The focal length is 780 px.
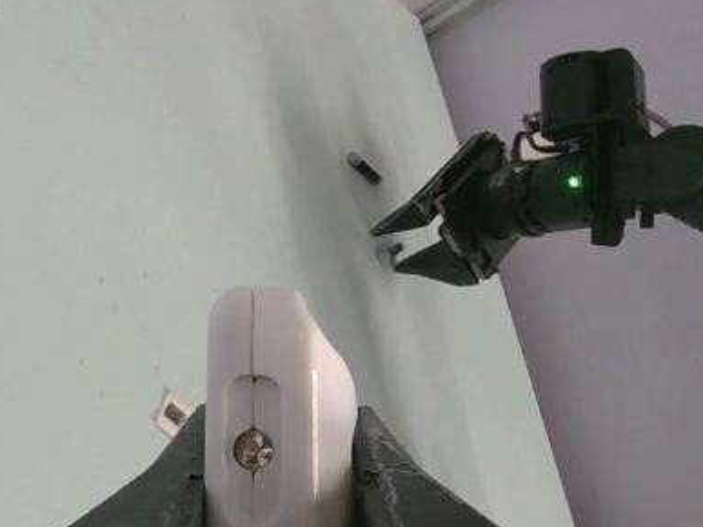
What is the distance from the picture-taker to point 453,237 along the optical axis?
62.3 cm

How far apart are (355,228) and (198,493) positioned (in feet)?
1.906

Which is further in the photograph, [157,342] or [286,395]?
[157,342]

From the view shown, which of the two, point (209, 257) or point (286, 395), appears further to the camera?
point (209, 257)

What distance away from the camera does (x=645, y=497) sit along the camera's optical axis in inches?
32.75

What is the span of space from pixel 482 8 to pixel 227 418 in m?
1.023

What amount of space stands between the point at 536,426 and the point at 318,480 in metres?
0.780

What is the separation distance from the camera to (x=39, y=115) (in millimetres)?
428

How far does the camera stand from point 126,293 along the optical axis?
42.8 cm

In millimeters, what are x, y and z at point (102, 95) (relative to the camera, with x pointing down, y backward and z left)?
(-103, -479, 153)

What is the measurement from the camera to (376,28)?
0.908m

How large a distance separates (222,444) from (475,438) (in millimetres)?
637

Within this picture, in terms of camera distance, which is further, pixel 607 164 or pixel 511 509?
pixel 511 509

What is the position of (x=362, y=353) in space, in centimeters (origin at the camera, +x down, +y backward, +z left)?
(7.1, -61.0, -0.8)

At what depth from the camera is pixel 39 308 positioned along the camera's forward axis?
1.234 ft

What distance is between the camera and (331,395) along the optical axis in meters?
0.112

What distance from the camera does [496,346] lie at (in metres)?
0.838

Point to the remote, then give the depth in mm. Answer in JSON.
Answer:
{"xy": [273, 357], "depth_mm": 105}
